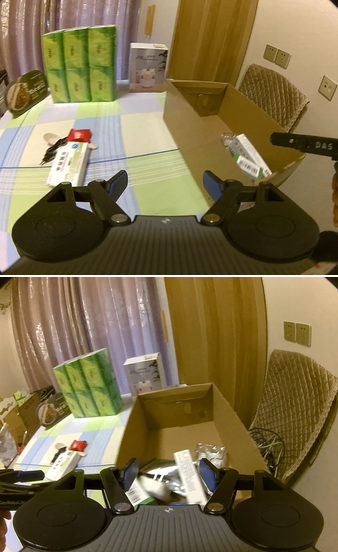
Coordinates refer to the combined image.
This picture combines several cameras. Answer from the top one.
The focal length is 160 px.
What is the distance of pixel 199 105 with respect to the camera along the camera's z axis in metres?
0.489

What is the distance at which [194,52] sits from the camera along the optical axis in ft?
2.319

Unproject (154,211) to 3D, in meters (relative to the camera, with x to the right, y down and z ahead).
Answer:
(-0.022, 0.138, 0.263)

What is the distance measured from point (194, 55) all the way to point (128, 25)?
0.843m

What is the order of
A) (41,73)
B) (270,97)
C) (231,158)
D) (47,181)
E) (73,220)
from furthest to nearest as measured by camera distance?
1. (270,97)
2. (41,73)
3. (47,181)
4. (231,158)
5. (73,220)

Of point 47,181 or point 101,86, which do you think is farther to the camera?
point 101,86

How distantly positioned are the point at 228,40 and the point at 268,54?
23.9 centimetres

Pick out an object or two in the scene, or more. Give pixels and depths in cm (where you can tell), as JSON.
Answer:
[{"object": "open brown cardboard box", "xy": [186, 131], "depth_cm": 33.8}, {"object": "dark comb", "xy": [52, 151], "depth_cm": 29.8}, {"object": "round dark food tray", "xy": [26, 92]}, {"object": "table", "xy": [148, 119], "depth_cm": 47.6}, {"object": "small red packet", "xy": [79, 135], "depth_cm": 35.1}, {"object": "white box", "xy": [69, 163], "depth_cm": 28.0}]

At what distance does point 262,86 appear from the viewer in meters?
0.699

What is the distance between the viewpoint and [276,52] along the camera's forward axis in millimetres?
610

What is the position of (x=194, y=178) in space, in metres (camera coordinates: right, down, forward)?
(0.061, 0.094, 0.329)

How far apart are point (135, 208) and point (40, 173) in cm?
23.4

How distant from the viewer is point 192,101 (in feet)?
1.537

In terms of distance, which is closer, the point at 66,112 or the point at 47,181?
the point at 47,181

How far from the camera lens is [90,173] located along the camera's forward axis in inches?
11.90

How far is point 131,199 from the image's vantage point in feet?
0.902

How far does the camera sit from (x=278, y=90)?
617 millimetres

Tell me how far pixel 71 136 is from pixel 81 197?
0.320m
